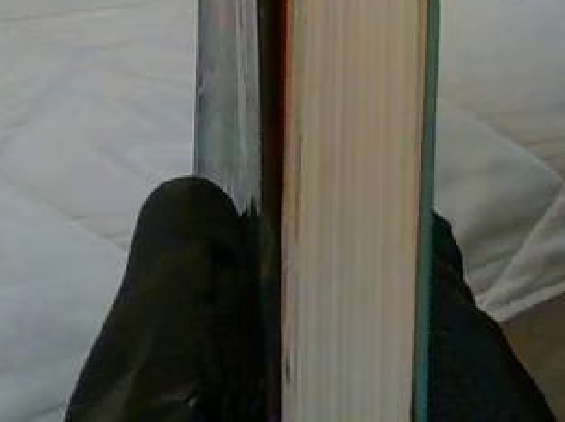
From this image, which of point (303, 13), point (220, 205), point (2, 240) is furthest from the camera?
point (2, 240)

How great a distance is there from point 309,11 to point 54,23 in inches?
14.19

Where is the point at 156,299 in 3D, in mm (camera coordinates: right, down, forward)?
(-12, 8, 71)

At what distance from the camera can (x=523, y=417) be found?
0.215 ft

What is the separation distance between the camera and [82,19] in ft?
1.275

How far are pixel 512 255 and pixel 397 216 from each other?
33.5 cm

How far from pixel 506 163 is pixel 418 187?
13.16 inches

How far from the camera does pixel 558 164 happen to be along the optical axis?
39.2cm

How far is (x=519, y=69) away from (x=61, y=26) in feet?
0.782

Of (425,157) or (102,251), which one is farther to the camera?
(102,251)

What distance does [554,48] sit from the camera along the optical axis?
39.1 centimetres

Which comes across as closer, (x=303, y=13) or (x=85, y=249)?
(x=303, y=13)

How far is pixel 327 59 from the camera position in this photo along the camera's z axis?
0.196 feet

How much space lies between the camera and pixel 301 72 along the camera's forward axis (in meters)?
0.060

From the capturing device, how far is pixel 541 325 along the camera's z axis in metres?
0.439

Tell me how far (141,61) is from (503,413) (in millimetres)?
330

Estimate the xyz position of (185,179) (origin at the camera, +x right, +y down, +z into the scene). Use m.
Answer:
(-0.012, -0.004, 0.090)

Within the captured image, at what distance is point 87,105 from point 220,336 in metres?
0.304

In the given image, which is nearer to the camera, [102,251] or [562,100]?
[102,251]

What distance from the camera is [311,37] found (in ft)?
0.195

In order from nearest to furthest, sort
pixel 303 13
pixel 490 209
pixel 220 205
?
pixel 303 13, pixel 220 205, pixel 490 209

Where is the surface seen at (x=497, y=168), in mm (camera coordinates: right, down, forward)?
(105, -21, 379)

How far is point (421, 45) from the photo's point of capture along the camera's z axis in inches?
2.41
